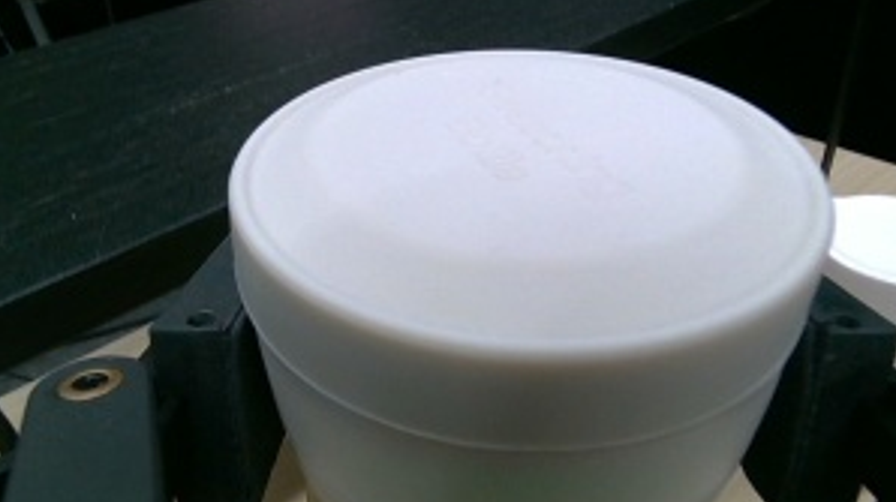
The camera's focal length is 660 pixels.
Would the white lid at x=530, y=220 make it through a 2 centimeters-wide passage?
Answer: No.
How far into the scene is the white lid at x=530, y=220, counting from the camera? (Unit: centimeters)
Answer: 6.3 centimeters.
